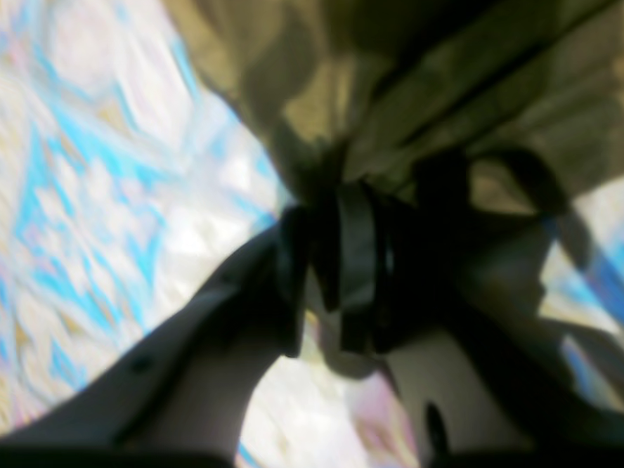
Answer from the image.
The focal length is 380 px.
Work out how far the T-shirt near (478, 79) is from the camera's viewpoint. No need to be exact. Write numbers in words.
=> eight centimetres
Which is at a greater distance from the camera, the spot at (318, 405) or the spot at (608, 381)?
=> the spot at (318, 405)
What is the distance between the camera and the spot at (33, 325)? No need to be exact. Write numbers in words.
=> seventeen centimetres
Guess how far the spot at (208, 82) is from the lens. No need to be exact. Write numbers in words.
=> ten centimetres
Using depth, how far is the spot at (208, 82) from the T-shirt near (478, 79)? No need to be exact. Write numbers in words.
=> seven centimetres
